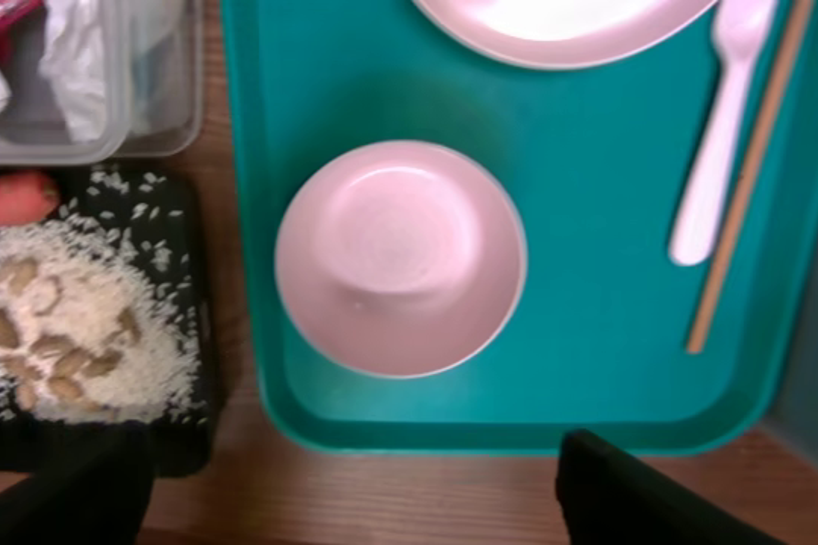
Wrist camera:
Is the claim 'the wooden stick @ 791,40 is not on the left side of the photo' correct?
yes
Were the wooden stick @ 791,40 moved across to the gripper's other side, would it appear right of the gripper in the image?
no
